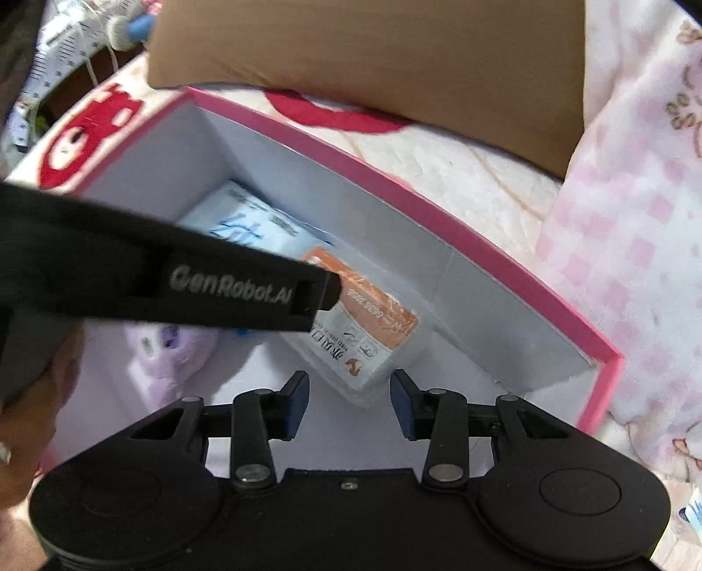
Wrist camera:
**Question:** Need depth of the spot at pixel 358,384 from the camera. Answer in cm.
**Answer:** 14.2 centimetres.

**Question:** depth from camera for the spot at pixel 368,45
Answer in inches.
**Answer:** 7.9 inches.

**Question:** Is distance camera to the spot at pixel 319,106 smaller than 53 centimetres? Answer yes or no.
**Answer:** Yes.

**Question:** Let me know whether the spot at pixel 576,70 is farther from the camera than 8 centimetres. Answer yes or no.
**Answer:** Yes.

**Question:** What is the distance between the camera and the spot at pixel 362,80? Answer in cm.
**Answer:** 23.3 centimetres.

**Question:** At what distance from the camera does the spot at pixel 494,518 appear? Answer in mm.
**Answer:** 42 millimetres.

